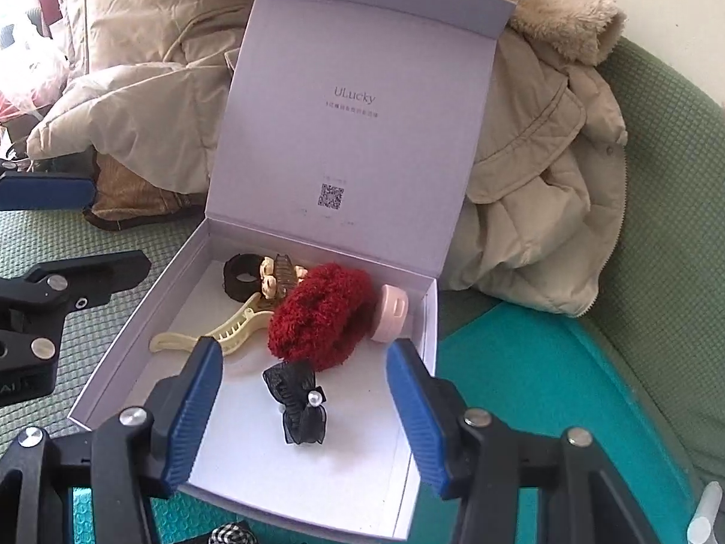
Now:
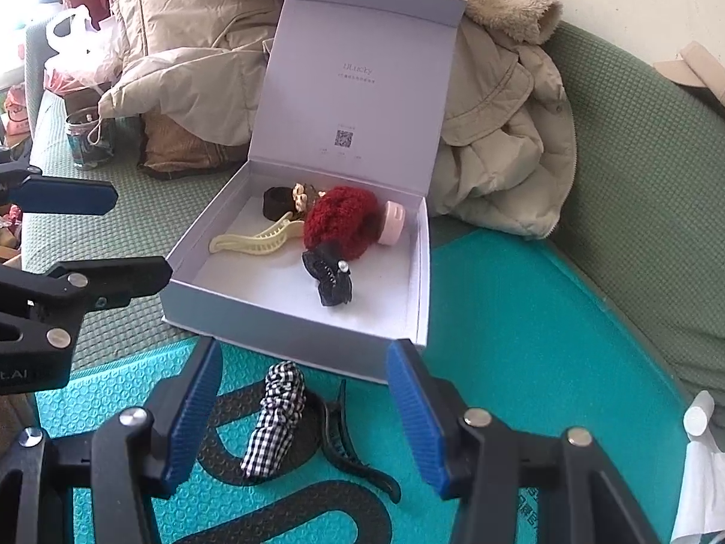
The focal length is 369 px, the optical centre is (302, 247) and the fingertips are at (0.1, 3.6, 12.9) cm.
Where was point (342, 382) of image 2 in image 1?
out of view
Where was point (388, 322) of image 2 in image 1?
[372, 463]
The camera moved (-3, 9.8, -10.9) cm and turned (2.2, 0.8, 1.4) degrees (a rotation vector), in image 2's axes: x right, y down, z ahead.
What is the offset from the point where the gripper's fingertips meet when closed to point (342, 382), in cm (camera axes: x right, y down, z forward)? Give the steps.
In image 1: out of view, so can't triangulate
Estimated depth ≈ 28.5 cm
Right of the camera ≈ 3.3 cm
Down from the camera ≈ 11.0 cm
From the fingertips = (right, down, depth) - fingertips = (3.3, 11.0, 28.5) - (0.1, 3.6, 12.9) = (3.2, 7.4, 15.6) cm
Between the fingers? no
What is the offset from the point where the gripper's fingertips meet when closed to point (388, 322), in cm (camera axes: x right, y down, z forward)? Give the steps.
In image 1: (372, 463)
Lens distortion: too large to triangulate
Estimated depth ≈ 34.7 cm
Right of the camera ≈ 8.4 cm
Down from the camera ≈ 7.4 cm
From the fingertips = (right, down, depth) - fingertips = (8.4, 7.4, 34.7) - (0.1, 3.6, 12.9) = (8.3, 3.8, 21.8) cm
Between the fingers? no
